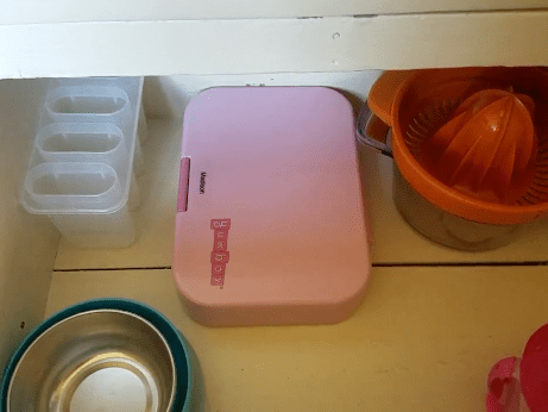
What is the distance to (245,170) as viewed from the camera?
0.61 m

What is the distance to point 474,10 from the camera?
38cm

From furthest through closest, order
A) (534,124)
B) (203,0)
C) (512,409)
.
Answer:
(534,124) → (512,409) → (203,0)

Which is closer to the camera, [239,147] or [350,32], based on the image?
[350,32]

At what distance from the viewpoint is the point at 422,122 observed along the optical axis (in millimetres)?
614

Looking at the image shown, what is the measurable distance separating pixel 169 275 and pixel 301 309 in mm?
146

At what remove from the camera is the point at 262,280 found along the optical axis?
54cm

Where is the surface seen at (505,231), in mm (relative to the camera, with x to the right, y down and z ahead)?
(229, 25, 584)

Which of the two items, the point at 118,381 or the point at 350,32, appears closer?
the point at 350,32

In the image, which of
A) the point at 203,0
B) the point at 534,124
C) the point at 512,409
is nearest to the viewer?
the point at 203,0

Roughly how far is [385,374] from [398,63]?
0.29 m

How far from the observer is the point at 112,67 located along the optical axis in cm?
41

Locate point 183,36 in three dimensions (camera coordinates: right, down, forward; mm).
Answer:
(-59, -111, 390)

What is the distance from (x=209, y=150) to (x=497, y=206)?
293 mm

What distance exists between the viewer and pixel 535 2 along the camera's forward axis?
378 millimetres

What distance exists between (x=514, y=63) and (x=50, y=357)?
0.45 m

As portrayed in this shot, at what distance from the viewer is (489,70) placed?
595 millimetres

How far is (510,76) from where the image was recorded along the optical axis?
59 centimetres

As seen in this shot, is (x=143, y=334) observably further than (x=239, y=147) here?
No

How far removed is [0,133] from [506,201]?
0.46 meters

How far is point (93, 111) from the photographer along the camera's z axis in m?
0.65

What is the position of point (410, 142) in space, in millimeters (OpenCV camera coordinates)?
(139, -65, 603)
